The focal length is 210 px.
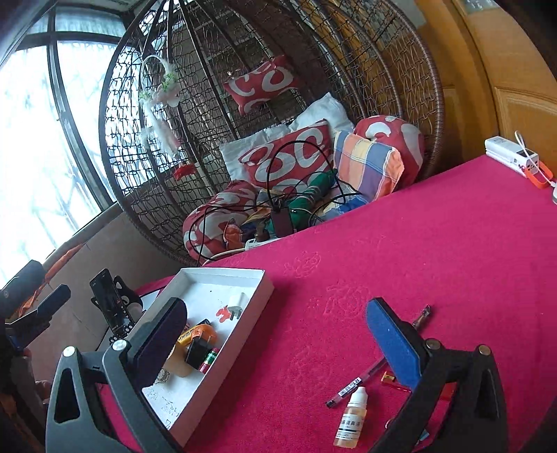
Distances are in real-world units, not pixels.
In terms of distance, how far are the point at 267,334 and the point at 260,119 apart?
3.102ft

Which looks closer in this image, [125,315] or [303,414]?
[303,414]

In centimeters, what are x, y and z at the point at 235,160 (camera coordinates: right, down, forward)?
(-17.3, -31.7, 86.3)

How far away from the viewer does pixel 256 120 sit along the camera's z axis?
0.918 metres

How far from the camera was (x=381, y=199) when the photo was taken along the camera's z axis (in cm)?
38.7

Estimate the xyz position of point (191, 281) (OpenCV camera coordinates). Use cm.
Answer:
(-19.6, 10.6, 46.2)

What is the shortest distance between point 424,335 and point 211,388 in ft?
0.813

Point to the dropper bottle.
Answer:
(349, 418)

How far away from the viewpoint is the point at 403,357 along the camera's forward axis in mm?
64

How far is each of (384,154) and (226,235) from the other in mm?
412

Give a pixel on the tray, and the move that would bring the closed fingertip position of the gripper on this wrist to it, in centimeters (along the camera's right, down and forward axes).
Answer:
[243, 275], offset (-5.6, 2.9, 22.3)

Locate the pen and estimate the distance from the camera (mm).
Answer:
(376, 369), 160 mm

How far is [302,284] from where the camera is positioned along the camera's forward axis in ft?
1.040

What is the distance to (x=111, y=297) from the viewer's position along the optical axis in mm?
368

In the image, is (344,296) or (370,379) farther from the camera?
(344,296)

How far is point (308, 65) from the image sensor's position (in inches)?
27.57

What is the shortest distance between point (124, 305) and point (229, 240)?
30.7 cm

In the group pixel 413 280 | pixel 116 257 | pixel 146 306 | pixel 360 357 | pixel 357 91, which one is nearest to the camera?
pixel 360 357

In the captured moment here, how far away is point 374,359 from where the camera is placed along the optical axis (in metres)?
0.174

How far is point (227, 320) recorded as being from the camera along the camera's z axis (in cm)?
31.9
